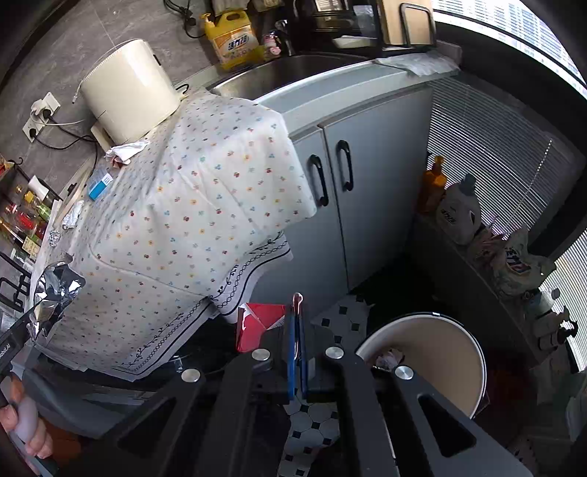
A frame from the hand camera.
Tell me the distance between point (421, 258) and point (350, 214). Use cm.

approximately 53.4 centimeters

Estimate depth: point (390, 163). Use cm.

approximately 47.9 centimeters

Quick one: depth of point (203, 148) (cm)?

approximately 26.4 centimeters

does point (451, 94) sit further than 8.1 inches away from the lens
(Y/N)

Y

